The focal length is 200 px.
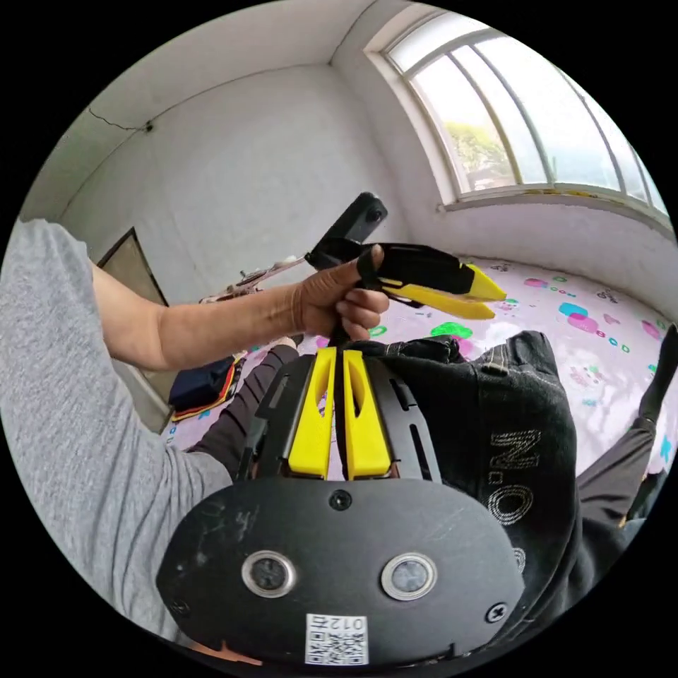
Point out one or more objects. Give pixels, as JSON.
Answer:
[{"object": "black jeans", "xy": [508, 424]}]

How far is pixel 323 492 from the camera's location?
47 mm

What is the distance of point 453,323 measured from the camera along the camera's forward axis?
1036mm

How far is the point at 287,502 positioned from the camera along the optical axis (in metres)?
0.044
